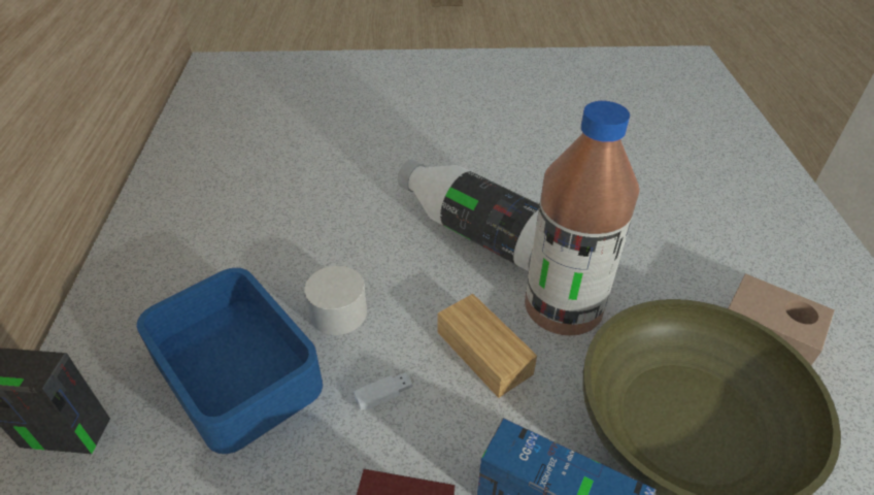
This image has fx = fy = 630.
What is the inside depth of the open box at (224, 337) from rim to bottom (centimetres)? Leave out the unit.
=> 4
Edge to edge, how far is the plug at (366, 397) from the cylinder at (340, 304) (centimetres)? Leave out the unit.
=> 6
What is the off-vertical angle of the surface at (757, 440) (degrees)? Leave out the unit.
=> 89
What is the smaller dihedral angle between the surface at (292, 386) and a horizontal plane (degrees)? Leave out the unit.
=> 89
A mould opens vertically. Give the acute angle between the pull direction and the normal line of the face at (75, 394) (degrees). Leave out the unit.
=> 90
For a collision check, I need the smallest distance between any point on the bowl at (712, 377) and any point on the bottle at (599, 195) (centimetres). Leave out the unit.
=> 2
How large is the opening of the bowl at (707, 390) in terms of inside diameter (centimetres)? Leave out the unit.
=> 16
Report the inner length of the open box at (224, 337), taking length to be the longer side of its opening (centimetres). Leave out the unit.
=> 12
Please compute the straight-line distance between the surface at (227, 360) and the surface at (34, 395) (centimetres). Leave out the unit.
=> 13
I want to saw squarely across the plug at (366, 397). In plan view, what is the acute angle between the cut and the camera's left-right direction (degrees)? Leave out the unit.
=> 63
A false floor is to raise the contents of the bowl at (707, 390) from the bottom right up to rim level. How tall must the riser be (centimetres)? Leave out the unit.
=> 4
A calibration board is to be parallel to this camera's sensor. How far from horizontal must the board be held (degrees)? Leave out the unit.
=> 46
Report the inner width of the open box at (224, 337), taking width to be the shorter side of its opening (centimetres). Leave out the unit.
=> 8
